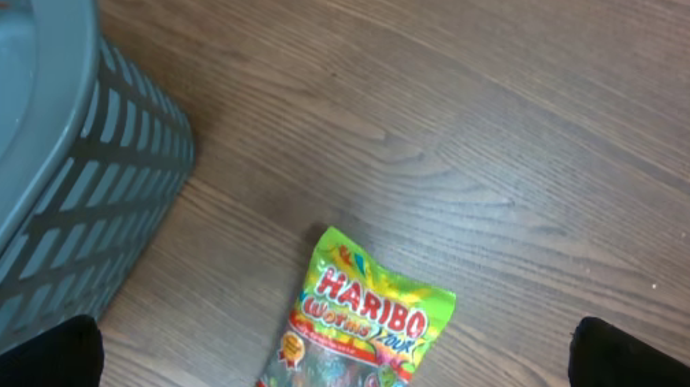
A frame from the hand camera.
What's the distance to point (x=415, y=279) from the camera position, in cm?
40.9
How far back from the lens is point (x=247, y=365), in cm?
40.9
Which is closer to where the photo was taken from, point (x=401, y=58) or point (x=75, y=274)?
point (x=75, y=274)
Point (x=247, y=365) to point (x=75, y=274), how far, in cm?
20.2
